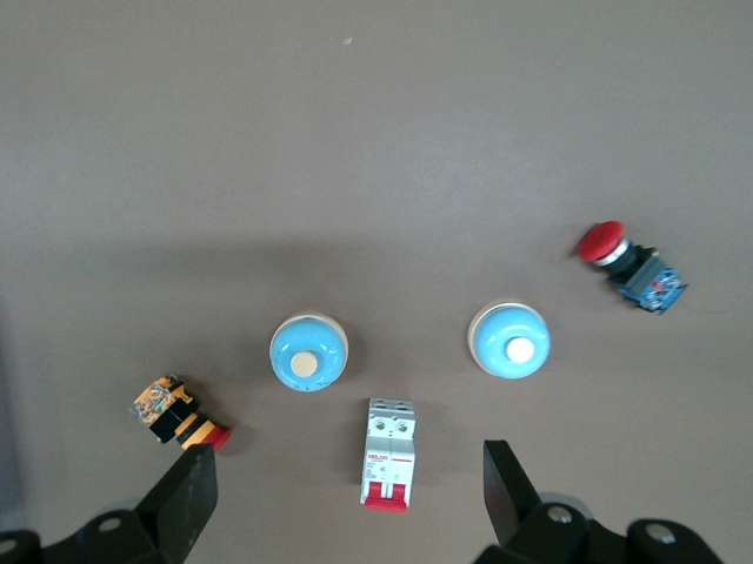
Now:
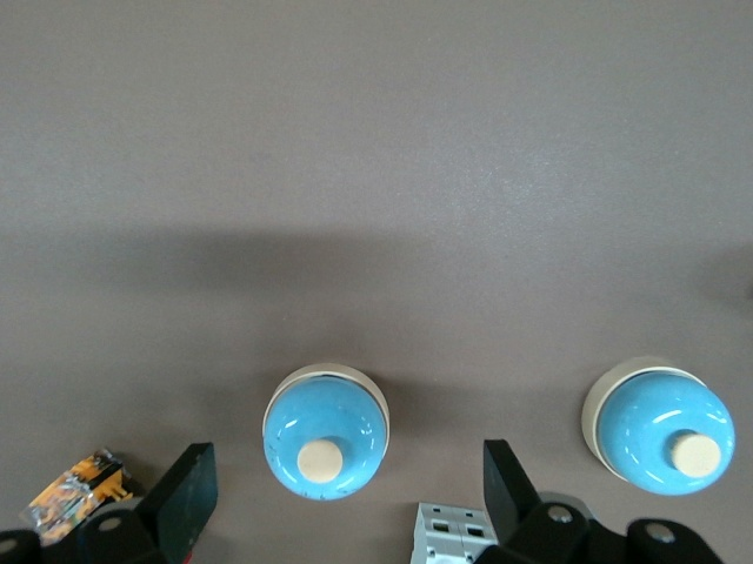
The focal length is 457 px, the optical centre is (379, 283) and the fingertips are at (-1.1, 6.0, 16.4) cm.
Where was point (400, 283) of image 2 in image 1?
[350, 261]
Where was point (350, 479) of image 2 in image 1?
[323, 377]
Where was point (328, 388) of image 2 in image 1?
[308, 325]
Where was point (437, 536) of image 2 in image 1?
[377, 409]
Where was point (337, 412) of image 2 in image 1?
[314, 338]
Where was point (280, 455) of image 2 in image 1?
[280, 363]
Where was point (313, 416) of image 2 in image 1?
[299, 341]
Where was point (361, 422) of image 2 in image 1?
[328, 343]
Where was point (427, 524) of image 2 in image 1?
[373, 405]
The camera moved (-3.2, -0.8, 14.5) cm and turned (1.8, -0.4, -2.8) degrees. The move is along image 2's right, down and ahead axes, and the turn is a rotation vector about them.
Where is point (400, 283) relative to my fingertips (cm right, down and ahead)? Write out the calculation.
Match in image 1: (350, 261)
Lens distortion: small
Corrected for the turn = (350, 261) rotated by (-1.8, 0.4, 2.8) degrees = (354, 274)
Shift in x = 354 − 400 = -46 px
Pixels from centre = 354 − 379 = -25 px
Depth = (focal length × move right − pixels from centre × move ahead) ÷ shift = (457 × (-3.2) − (-25) × 14.5) ÷ (-46) = (-1462.4 − (-362.5)) ÷ (-46) = -1099.9 ÷ (-46) = 23.9 cm
Right of the camera = (x − centre x) × depth ÷ focal length = (400 − 379) × 23.9 ÷ 457 = 1.1 cm
Down from the camera = (y − centre y) × depth ÷ focal length = (283 − 283) × 23.9 ÷ 457 = 0.0 cm
Offset = (right, down, depth) − fingertips = (1.1, 0.0, 23.9) − (-1.1, 6.0, 16.4) = (2.2, -6.0, 7.5) cm
Between the fingers? no
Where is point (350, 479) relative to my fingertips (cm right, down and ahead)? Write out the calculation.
Match in image 1: (323, 377)
Lens distortion: small
Corrected for the turn = (323, 377) rotated by (-1.8, 0.4, 2.8) degrees = (321, 389)
Shift in y = 389 − 479 = -90 px
Pixels from centre = 389 − 283 = 106 px
Depth = (focal length × move down − pixels from centre × move ahead) ÷ shift = (457 × (-0.8) − 106 × 14.5) ÷ (-90) = (-365.6 − 1537) ÷ (-90) = -1902.6 ÷ (-90) = 21.1 cm
Right of the camera = (x − centre x) × depth ÷ focal length = (350 − 379) × 21.1 ÷ 457 = -1.3 cm
Down from the camera = (y − centre y) × depth ÷ focal length = (479 − 283) × 21.1 ÷ 457 = 9.0 cm
Offset = (right, down, depth) − fingertips = (-1.3, 9.0, 21.1) − (-1.1, 6.0, 16.4) = (-0.2, 3.0, 4.7) cm
Between the fingers? no
